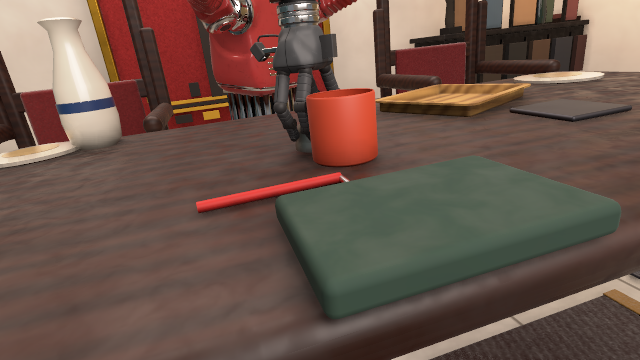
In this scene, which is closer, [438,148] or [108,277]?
[108,277]

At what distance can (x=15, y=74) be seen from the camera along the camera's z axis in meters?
2.44

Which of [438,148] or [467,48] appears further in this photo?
[467,48]

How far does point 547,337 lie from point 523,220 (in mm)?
1152

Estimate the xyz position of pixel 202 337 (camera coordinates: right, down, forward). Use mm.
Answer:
(-66, 88, 199)

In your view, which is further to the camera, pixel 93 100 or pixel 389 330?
pixel 93 100

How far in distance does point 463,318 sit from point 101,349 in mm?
215

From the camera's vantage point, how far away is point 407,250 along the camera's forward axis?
0.21 meters

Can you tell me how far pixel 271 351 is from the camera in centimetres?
19.4

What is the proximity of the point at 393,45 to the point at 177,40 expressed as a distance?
181.6 cm

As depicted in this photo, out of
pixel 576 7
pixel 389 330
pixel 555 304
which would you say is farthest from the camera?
pixel 576 7

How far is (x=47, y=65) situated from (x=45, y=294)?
2.94m

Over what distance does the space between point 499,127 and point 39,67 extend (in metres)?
3.01

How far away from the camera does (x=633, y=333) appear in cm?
109.2

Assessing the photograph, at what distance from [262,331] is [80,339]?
0.11 m

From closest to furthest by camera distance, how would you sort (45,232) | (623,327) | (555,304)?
(45,232), (623,327), (555,304)

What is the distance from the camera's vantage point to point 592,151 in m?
0.42

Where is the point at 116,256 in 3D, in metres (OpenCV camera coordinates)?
(-0.171, 0.064, 0.299)

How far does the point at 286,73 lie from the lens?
19.87 inches

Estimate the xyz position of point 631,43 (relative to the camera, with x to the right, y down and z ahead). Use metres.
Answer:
(2.427, -1.064, 2.773)

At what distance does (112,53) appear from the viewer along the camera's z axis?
2.43 metres

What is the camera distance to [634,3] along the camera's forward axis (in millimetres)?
2703

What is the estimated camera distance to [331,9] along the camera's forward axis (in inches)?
53.45
